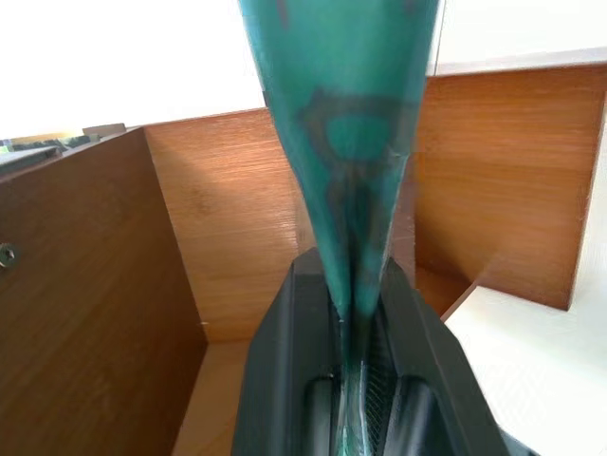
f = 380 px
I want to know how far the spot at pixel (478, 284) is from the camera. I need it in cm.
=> 30.9 centimetres
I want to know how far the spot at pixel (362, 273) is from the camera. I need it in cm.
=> 6.7 centimetres
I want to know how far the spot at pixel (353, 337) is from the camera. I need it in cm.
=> 7.0 centimetres
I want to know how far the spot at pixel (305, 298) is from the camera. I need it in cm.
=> 6.8 centimetres
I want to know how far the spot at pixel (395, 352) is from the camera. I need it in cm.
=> 6.1 centimetres
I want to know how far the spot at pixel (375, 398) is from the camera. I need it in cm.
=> 6.7 centimetres
